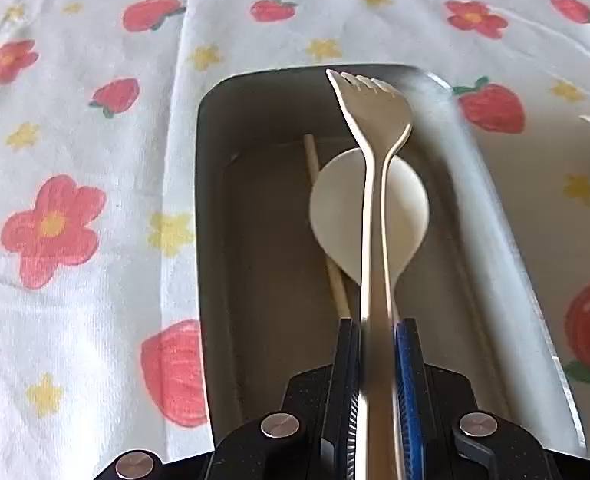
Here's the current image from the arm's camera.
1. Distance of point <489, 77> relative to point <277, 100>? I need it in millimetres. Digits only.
165
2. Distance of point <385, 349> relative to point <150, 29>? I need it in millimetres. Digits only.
307
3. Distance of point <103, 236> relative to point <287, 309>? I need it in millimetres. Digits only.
106
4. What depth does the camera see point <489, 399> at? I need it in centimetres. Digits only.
19.1
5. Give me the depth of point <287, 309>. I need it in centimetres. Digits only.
21.6
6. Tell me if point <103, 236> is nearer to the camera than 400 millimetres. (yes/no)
Yes
